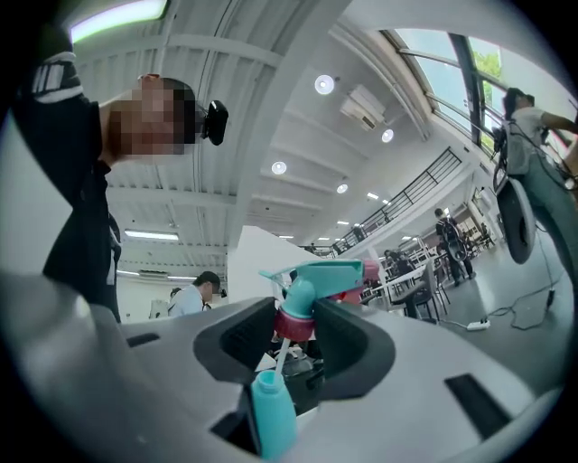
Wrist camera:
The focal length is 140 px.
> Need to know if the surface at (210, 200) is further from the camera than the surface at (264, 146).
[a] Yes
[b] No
[a]
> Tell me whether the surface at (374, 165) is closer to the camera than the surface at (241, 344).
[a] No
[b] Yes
[a]
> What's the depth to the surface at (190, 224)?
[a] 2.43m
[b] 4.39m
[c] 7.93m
[a]
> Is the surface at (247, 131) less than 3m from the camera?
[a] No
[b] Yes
[b]
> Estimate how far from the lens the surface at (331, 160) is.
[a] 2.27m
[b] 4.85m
[b]
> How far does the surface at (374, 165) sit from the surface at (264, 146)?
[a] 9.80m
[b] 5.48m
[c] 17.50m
[b]
